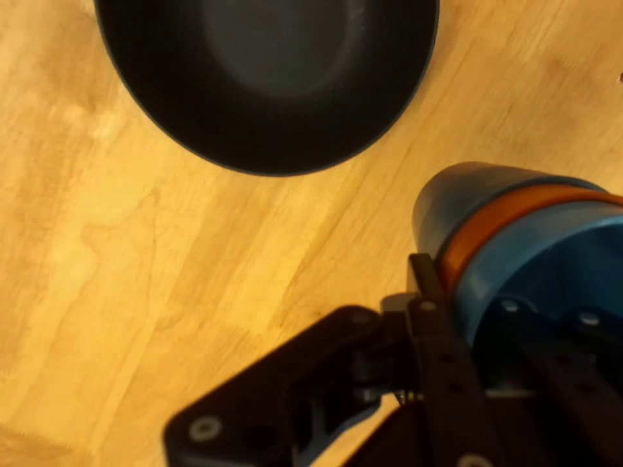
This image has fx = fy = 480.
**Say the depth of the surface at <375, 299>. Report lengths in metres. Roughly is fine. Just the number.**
0.37

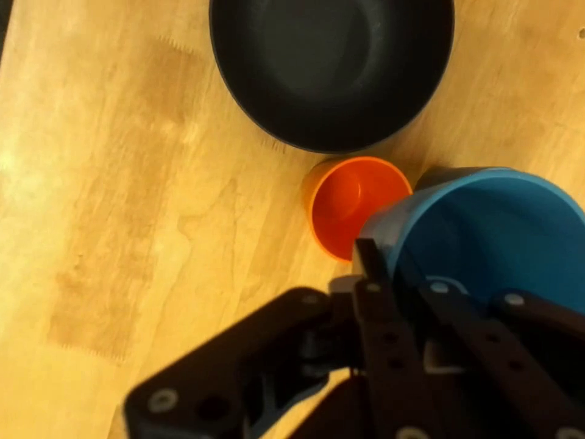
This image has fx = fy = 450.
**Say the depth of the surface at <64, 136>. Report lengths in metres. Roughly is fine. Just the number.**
0.35

